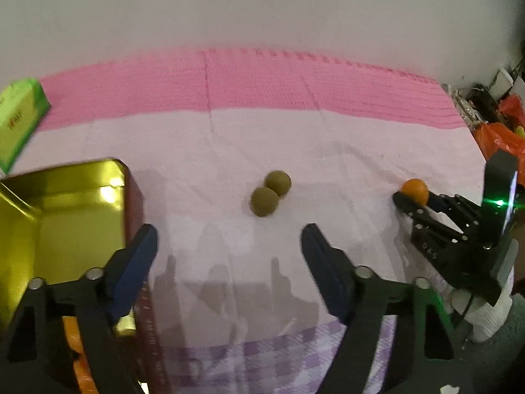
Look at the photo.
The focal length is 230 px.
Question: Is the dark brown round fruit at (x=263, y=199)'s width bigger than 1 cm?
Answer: yes

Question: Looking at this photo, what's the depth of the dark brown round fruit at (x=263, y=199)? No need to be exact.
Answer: The distance from the camera to the dark brown round fruit at (x=263, y=199) is 19 cm.

